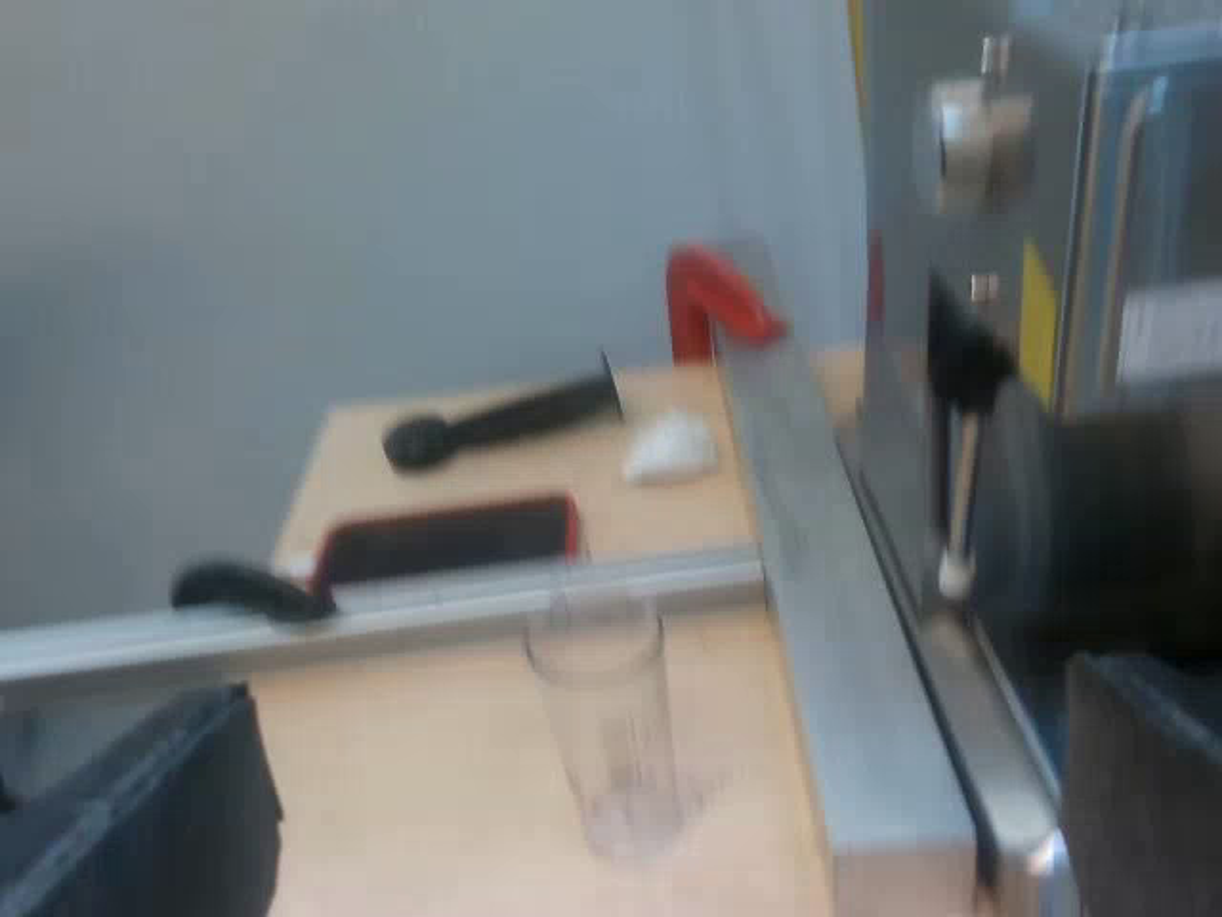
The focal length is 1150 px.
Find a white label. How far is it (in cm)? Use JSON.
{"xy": [1173, 323], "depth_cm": 29.5}
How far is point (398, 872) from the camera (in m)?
0.487
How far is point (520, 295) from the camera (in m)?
0.912
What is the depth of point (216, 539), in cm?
104.6
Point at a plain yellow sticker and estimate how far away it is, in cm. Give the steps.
Pixel: (1037, 325)
Endpoints: (1038, 255), (1038, 396)
Size in the image = 396 - 255 = 141 px
True size ≈ 3.9 cm
Distance = focal length × true size / size in the image = 1150 × 3.9 / 141 = 31.8 cm
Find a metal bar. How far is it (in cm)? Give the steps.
Pixel: (167, 648)
Endpoints: (375, 585), (383, 650)
Size in the image = √((383 - 375)² + (650 - 585)²) = 65 px
True size ≈ 3.5 cm
Distance = focal length × true size / size in the image = 1150 × 3.5 / 65 = 61.9 cm
